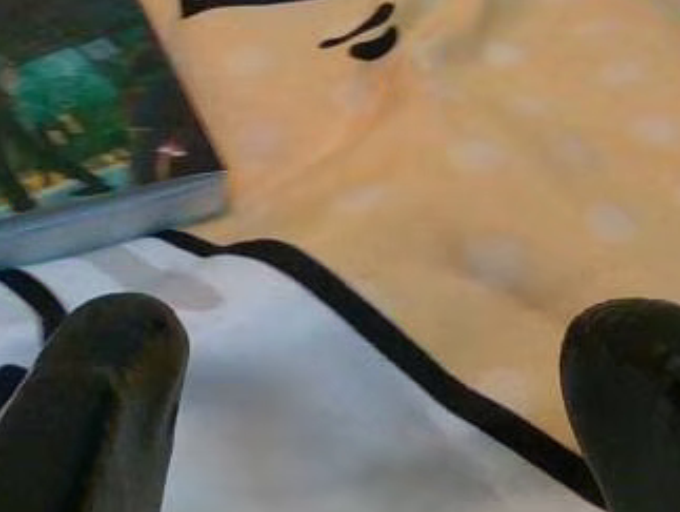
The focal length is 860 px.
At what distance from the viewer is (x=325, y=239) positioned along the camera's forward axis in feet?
0.57

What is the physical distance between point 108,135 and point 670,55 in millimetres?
150

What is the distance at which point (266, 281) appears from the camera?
168 mm

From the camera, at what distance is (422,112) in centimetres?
20.3

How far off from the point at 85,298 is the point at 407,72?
9.8 cm

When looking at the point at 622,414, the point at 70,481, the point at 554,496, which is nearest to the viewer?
the point at 70,481

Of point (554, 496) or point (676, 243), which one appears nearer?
point (554, 496)

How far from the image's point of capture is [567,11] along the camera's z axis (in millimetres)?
244

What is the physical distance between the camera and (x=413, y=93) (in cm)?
20.9

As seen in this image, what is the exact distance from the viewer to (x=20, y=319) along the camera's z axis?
0.16 metres

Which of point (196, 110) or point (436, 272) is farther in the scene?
point (196, 110)

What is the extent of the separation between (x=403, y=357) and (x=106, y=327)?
8.1cm

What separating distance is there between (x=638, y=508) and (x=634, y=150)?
12.7cm

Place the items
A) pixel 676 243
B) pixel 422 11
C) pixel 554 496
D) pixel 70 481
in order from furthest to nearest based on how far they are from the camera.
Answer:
pixel 422 11 → pixel 676 243 → pixel 554 496 → pixel 70 481

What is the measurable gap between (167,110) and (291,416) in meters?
0.09

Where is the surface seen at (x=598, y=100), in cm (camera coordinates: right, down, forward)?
(6.4, -3.8, 21.3)

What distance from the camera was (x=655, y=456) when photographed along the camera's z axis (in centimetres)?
8.4

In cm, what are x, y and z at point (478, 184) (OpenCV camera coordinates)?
(3.0, -1.5, 18.6)

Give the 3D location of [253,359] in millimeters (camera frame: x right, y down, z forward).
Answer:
(-16, 19, 160)

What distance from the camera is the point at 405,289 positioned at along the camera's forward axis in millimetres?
169

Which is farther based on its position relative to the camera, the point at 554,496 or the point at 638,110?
the point at 638,110

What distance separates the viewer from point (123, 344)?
8.7 centimetres

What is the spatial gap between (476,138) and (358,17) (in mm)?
57
